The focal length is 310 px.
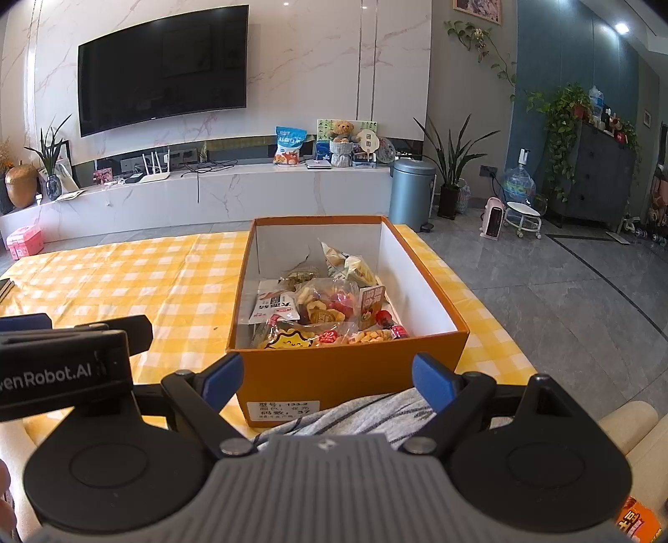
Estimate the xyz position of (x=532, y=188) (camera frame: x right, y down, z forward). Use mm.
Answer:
(1475, -670, 1841)

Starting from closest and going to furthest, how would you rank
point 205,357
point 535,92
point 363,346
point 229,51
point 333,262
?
point 363,346 → point 205,357 → point 333,262 → point 229,51 → point 535,92

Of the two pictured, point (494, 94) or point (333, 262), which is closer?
point (333, 262)

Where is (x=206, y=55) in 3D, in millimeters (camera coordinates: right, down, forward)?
(-699, -1301, 1358)

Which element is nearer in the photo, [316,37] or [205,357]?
[205,357]

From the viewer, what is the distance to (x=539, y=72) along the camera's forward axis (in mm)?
1582

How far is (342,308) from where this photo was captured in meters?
0.39

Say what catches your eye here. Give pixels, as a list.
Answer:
- cream cushion (626, 422)
- orange packet (634, 522)

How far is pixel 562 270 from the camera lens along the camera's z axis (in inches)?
55.35

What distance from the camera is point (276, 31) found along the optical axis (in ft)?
4.63

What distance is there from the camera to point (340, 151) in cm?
176.1

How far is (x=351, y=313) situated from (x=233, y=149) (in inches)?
68.96

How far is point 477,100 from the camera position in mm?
1754

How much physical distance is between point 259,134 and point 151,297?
160.5cm

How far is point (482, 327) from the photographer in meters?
0.42

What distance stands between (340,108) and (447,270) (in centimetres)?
157.9

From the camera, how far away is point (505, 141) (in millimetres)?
1925

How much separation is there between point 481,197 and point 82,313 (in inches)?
97.15
